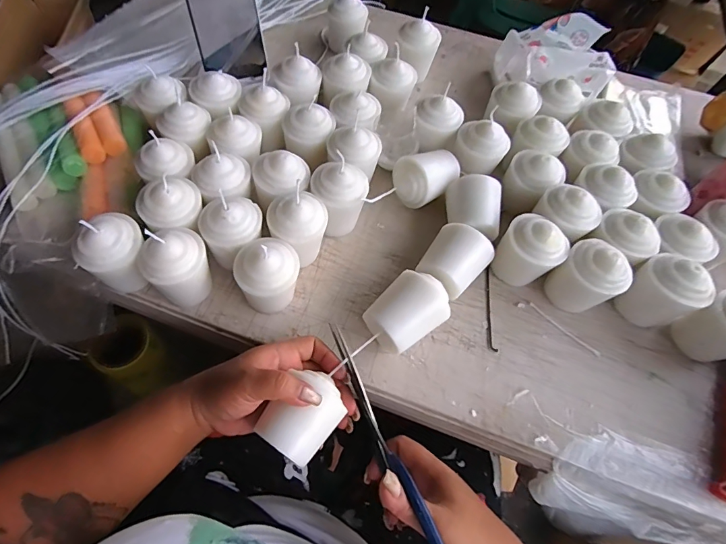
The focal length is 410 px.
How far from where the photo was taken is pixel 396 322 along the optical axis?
362 mm

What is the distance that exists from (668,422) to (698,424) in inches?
1.16

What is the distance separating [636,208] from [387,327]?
1.004 feet

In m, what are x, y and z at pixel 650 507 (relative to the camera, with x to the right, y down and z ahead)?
(0.244, 0.202, 0.381)

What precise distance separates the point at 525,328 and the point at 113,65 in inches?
21.25

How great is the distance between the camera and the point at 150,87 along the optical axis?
431 mm

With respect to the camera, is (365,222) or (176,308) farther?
(365,222)

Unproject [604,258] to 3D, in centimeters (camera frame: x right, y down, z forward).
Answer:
(21.4, -1.2, 39.5)

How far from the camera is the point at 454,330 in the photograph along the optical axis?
41.2cm

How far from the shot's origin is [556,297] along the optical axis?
0.439m

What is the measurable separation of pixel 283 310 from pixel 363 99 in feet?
0.825

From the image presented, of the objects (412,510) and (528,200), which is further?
(528,200)

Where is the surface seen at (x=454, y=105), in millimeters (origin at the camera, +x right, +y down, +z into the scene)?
(101, -189, 478)

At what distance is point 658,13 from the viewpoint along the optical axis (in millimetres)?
1201

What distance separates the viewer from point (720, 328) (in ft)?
1.321

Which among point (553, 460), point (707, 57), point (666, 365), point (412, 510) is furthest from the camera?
point (707, 57)

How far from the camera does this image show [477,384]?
38.7 centimetres

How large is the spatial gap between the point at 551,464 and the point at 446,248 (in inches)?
8.26

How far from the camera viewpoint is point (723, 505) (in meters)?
0.367

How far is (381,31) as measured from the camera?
66.4 centimetres

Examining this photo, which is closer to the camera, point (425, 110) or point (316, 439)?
point (316, 439)

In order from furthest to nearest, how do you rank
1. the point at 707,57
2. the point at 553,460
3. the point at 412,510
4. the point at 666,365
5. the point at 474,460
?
the point at 707,57 > the point at 474,460 > the point at 666,365 > the point at 553,460 > the point at 412,510

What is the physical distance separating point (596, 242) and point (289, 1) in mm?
562
